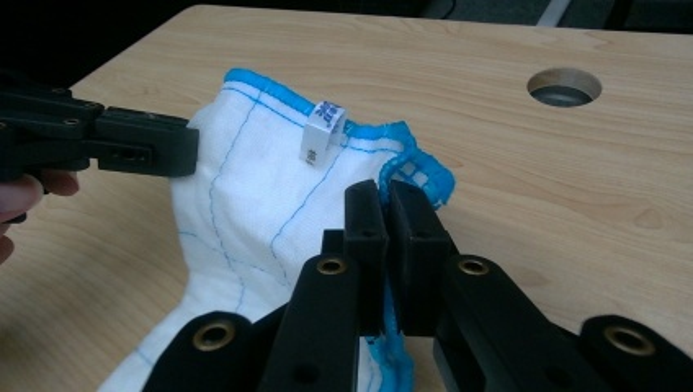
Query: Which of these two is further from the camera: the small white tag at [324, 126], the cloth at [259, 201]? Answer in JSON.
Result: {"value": "cloth"}
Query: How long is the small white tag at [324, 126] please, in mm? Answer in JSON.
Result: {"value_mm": 22}
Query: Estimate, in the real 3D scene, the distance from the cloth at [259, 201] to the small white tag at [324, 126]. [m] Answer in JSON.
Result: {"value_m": 0.044}
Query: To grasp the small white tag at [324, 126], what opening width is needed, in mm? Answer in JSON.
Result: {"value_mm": 10}
